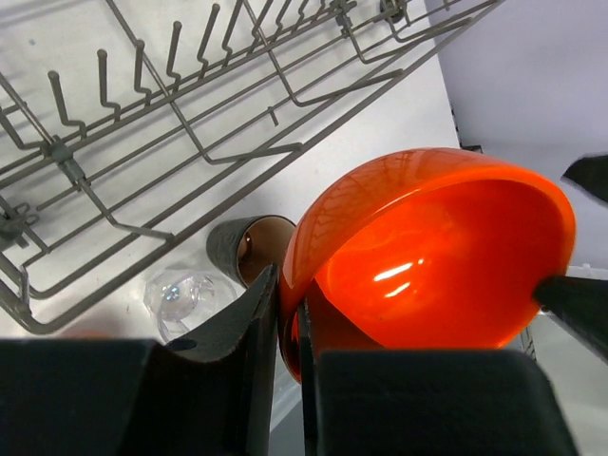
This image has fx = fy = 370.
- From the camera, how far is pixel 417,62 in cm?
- 27.4 centimeters
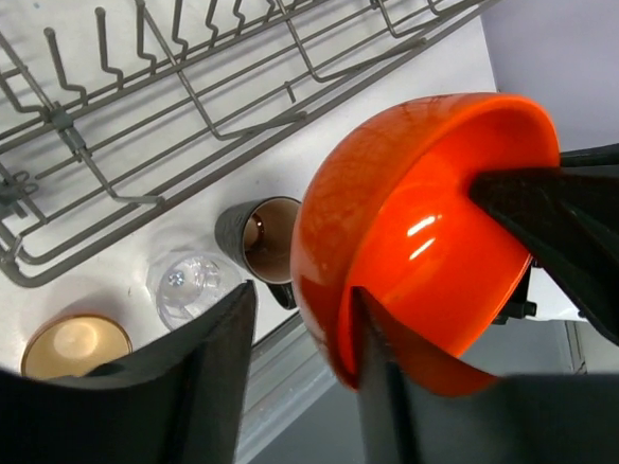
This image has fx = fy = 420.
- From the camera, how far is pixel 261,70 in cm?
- 38.7 centimeters
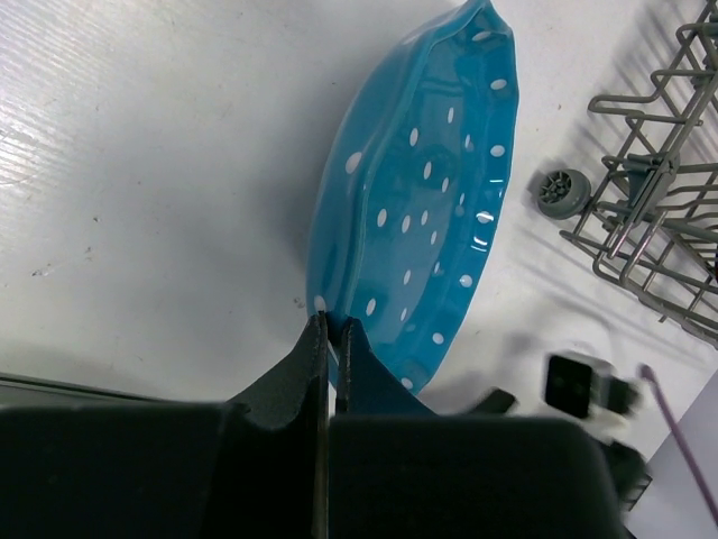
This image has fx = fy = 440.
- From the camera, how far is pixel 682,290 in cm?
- 50.2 centimeters
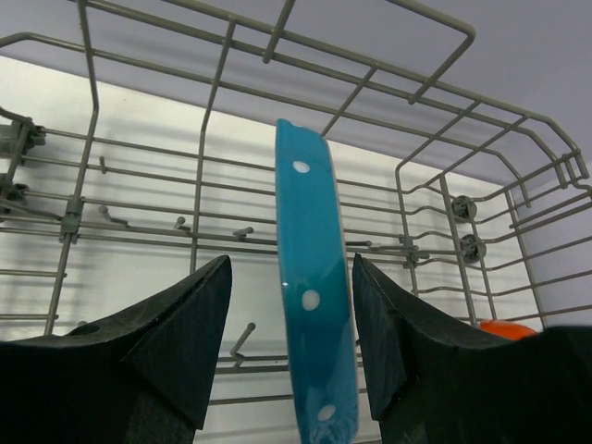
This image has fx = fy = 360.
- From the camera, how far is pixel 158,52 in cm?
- 31.7 centimeters
